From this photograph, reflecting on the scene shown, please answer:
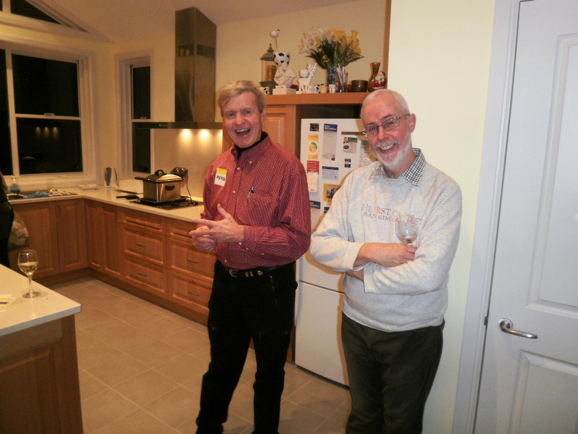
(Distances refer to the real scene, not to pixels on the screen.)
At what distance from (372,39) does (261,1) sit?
1.04 metres

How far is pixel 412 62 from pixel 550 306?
1.03m

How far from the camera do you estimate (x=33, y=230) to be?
154 inches

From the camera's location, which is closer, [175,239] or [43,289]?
[43,289]

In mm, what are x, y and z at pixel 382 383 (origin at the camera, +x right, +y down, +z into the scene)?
(335, 596, 1479)

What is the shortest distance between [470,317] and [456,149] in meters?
0.64

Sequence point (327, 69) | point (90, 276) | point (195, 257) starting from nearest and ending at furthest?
1. point (327, 69)
2. point (195, 257)
3. point (90, 276)

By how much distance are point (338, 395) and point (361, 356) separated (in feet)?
4.03

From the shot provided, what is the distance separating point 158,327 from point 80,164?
260 centimetres

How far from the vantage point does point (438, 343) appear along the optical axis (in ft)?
4.63

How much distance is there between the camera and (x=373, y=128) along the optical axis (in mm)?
1393

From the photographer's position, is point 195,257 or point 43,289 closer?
point 43,289

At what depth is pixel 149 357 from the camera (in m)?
2.92

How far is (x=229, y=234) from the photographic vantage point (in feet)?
5.37

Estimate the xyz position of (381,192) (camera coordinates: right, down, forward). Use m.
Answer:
(0.32, -0.08, 1.41)

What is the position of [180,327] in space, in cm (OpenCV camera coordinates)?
(-90, 91, 341)

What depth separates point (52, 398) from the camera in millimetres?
1651

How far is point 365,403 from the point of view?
4.99 ft

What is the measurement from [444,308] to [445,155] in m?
0.58

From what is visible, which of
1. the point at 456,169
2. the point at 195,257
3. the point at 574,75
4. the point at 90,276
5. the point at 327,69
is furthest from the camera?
the point at 90,276

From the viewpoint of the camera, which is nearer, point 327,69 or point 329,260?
point 329,260

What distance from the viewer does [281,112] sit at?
2.66 m

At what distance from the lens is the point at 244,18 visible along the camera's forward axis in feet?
12.0
